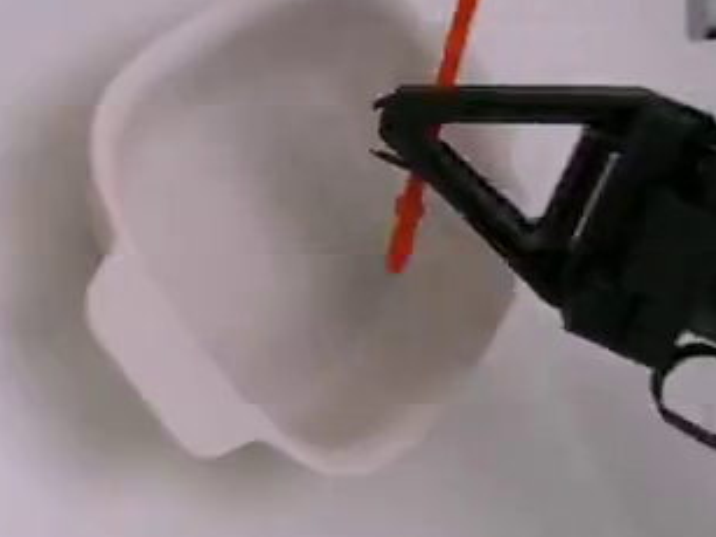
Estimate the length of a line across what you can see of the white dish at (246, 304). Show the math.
Physical size ≈ 15.3 cm
Edge pixels: (205, 13), (357, 469)
Size in the image = √((357 - 205)² + (469 - 13)²) = 481 px
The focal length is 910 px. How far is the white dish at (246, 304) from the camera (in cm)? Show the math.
Distance from the camera = focal length · physical size / size in the image = 910 · 15.3 / 481 = 28.9 cm
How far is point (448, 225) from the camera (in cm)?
38.8
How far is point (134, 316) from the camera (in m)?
0.23
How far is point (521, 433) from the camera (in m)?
0.40
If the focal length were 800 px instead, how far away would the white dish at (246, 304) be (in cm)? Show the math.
Distance from the camera = focal length · physical size / size in the image = 800 · 15.3 / 481 = 25.4 cm
